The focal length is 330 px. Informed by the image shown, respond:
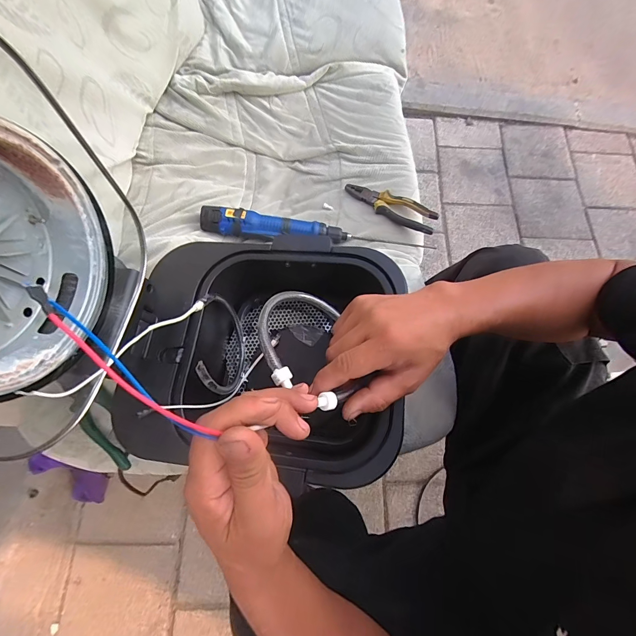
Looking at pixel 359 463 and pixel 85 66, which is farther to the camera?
pixel 85 66

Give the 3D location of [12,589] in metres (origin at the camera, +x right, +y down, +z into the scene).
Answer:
(-0.672, 0.598, 0.734)

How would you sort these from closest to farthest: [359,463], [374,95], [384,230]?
[359,463], [384,230], [374,95]

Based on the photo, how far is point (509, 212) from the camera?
3.632 feet

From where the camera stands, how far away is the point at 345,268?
1.414 feet

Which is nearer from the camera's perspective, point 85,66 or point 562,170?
point 85,66

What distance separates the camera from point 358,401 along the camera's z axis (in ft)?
1.03

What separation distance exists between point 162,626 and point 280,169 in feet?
3.45

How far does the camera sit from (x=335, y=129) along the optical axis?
721mm

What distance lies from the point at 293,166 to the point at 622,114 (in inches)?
54.81

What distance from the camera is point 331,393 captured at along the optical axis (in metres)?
0.30

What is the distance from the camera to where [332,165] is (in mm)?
709

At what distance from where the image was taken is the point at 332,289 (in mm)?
492

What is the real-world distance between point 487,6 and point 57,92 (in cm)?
169.4

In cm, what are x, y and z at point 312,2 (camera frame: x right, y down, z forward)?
(-1.3, -72.5, 74.9)

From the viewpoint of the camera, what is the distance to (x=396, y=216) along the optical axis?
2.121 feet

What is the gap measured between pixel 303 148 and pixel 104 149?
387 mm

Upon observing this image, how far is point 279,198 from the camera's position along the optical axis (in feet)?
2.35

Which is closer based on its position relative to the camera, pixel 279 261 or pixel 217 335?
pixel 279 261

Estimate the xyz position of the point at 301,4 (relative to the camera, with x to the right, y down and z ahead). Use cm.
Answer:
(-3.7, -71.4, 74.2)

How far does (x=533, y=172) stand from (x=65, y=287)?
1389 mm

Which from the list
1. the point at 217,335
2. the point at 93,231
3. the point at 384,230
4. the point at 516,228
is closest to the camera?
the point at 93,231

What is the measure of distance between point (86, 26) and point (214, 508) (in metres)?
0.76
